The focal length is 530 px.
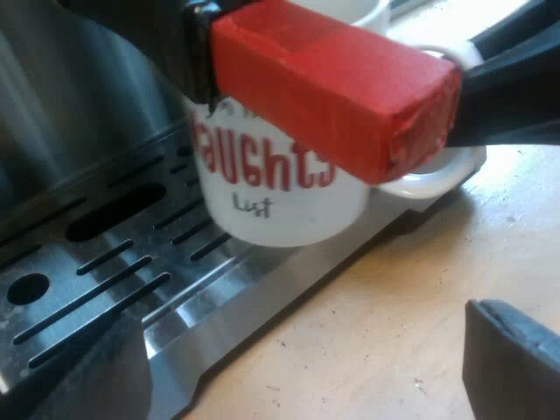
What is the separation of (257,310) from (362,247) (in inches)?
3.67

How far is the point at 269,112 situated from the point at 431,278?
214mm

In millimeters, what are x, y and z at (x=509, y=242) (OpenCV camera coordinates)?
(129, 11, 309)

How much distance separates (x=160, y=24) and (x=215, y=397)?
18.6 cm

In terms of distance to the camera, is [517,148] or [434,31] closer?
[517,148]

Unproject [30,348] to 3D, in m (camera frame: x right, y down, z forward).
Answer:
(-0.102, 0.050, 0.213)

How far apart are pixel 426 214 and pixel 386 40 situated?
0.800 feet

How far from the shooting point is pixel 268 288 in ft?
0.806

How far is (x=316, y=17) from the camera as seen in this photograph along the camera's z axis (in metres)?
0.104

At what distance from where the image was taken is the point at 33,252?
0.830 ft

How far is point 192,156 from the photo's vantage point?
0.301m

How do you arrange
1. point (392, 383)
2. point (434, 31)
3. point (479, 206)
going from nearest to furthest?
point (392, 383)
point (479, 206)
point (434, 31)

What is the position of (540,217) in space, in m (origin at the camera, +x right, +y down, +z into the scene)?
(0.152, -0.003, 0.322)

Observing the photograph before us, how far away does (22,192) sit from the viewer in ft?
0.902

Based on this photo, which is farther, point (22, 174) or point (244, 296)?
point (22, 174)

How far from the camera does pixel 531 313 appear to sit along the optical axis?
274mm

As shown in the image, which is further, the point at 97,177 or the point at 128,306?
the point at 97,177

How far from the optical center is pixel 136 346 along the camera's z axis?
11.2 cm

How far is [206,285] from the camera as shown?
232 millimetres

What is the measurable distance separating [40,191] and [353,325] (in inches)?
7.03

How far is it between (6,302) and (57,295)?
0.021 meters

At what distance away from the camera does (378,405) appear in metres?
0.243

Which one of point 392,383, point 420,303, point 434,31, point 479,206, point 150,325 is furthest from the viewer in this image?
point 434,31
